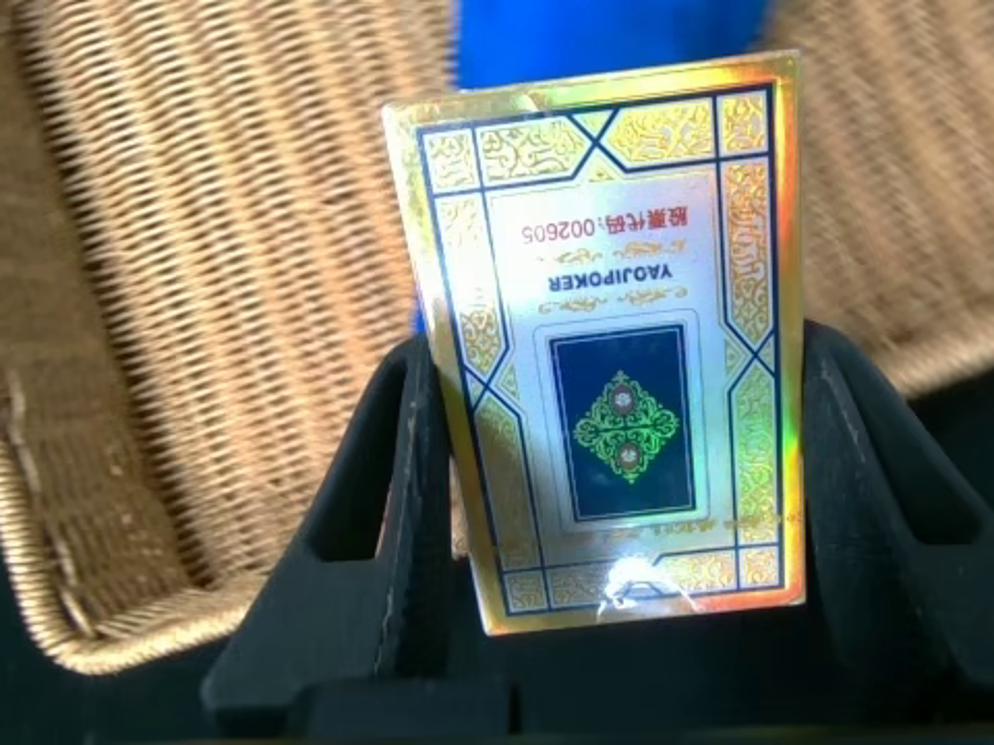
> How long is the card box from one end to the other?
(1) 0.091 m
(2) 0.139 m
(1)
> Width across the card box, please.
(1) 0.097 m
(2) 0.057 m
(2)
